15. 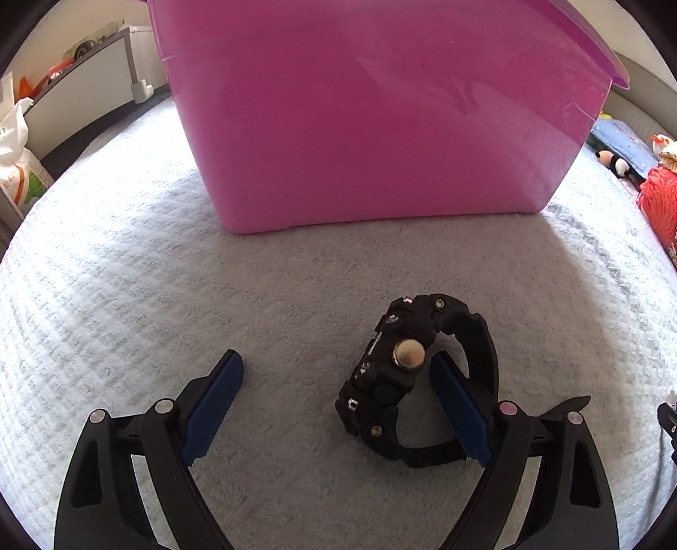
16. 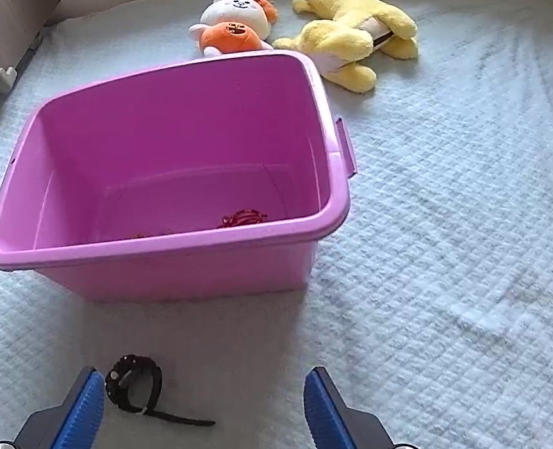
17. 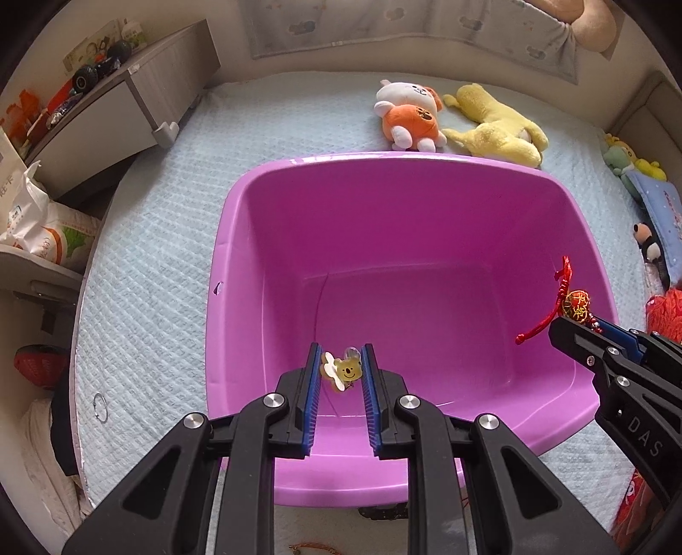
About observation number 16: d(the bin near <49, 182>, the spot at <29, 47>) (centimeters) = 68
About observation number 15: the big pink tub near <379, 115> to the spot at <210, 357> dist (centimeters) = 14
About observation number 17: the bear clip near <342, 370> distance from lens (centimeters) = 12
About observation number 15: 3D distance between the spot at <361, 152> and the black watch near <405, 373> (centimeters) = 11
